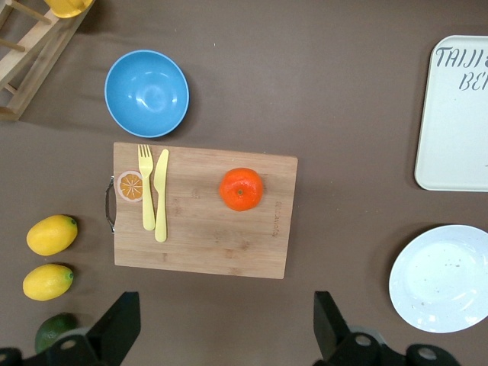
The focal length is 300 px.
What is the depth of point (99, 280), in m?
0.588
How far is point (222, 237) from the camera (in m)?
0.557
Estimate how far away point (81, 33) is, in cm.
50.1
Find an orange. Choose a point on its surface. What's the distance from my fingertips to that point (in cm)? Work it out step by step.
Where the fingertips would meet: at (227, 298), depth ≈ 16.4 cm
Orange: at (241, 184), depth ≈ 47.9 cm
Forward = object depth − fingertip depth = 47.9 − 16.4 = 31.5 cm
Right of the fingertips ≈ 0.2 cm
Down from the fingertips ≈ -6.5 cm
Total distance = √(forward² + right² + down²) = √(31.5² + 0.2² + (-6.5)²) = 32.2 cm
